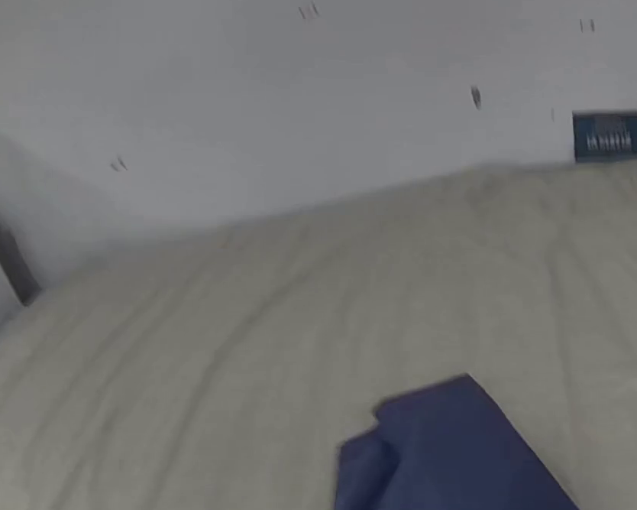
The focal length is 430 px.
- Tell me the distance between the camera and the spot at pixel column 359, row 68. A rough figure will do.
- 38 in
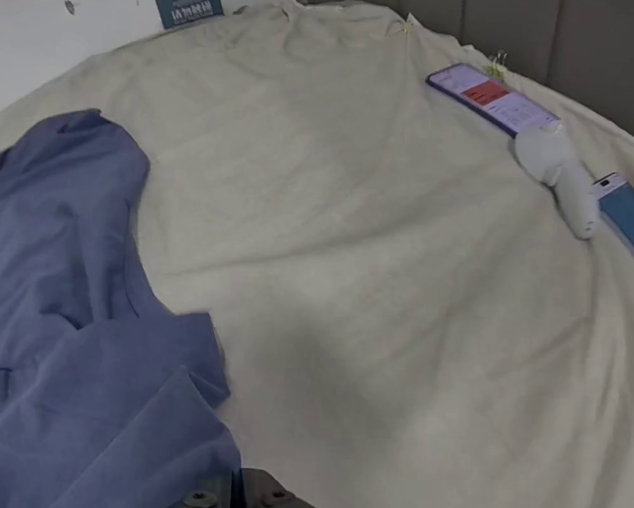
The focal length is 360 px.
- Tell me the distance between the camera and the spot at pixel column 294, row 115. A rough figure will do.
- 15 in
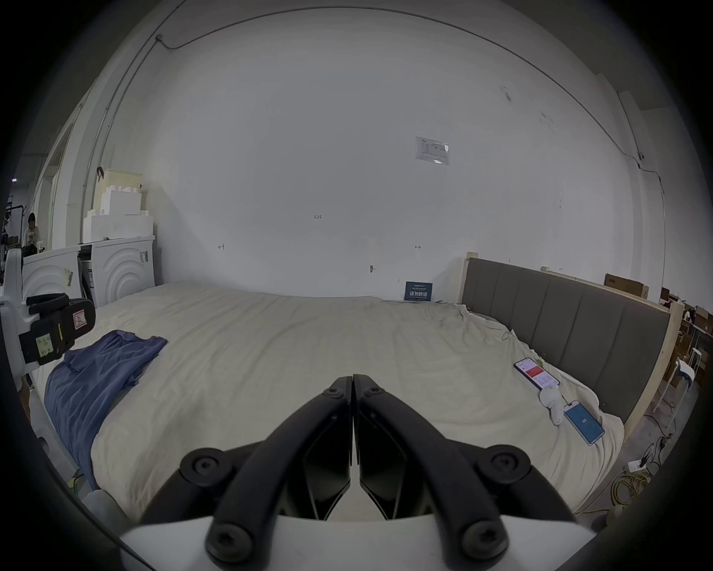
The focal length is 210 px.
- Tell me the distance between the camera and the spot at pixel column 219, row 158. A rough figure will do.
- 41 in
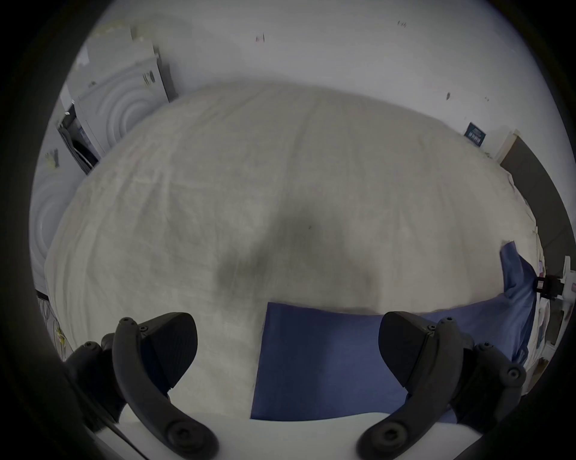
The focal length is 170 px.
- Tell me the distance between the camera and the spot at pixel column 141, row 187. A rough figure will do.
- 9 in
